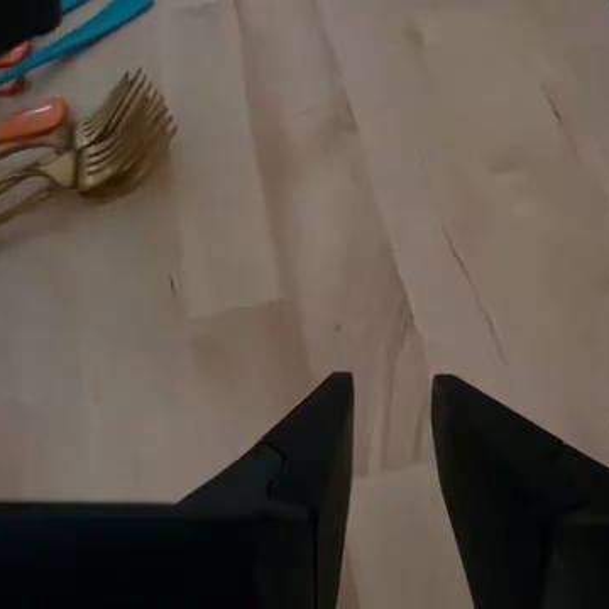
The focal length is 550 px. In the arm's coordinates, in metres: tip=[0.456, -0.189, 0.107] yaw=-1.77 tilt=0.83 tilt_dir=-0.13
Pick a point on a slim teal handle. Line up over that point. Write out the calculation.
Slim teal handle: pixel (82, 41)
Spot straight below the gripper: (400, 491)
Error right in the image ≈ -0.164 m
Error up in the image ≈ 0.234 m
Image right, in the arm's axes = (cos(yaw), sin(yaw)) = (cos(-1.77), sin(-1.77)) = (-0.198, -0.980)
Image up, in the arm's axes = (-sin(yaw), cos(yaw)) = (0.980, -0.198)
Move = error right × image right + error up × image up = -0.164 × (-0.198, -0.980) + 0.234 × (0.980, -0.198) = (0.262, 0.114) m
Goal = tip + move = (0.456, -0.189) + (0.262, 0.114) = (0.718, -0.075) m
Length of the move = √(0.262² + 0.114²) = 0.286 m
Lined up before the move (within 0.02 m)? 0.286 ≥ 0.02, so no
